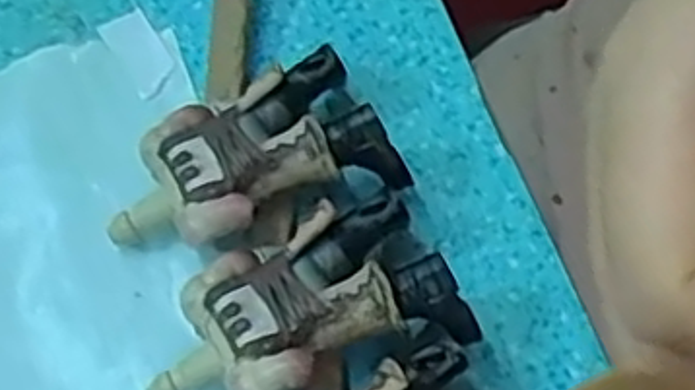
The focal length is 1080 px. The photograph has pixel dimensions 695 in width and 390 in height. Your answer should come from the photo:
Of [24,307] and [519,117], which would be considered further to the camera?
[519,117]

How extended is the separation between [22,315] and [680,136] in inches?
5.48

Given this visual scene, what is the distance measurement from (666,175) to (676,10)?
0.028 meters

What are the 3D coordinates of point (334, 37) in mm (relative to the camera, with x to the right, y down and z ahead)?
(-3, -38, 261)

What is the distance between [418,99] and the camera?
0.252 m

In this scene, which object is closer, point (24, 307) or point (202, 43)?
point (24, 307)

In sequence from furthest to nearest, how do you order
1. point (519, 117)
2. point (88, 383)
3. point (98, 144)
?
point (519, 117) → point (98, 144) → point (88, 383)

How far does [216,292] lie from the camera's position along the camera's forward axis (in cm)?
21.4

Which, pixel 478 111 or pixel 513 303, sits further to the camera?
pixel 478 111

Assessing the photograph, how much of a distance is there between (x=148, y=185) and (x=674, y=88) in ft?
0.408

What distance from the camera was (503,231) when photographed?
0.769 ft

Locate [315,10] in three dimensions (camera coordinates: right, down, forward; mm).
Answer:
(-8, -45, 265)

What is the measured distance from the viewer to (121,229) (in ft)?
0.764

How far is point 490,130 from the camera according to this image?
0.247 m

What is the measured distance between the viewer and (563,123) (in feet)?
1.341

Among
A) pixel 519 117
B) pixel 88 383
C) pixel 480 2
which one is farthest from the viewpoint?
pixel 480 2

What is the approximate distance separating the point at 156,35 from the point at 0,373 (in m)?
0.087

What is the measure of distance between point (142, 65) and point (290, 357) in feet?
0.307

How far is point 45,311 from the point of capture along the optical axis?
9.05 inches

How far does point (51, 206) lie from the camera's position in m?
0.241

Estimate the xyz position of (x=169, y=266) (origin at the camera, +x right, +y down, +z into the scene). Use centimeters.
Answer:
(-3.7, 1.5, 23.4)

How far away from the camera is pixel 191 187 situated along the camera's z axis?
0.741 ft

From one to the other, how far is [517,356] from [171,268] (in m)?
0.075
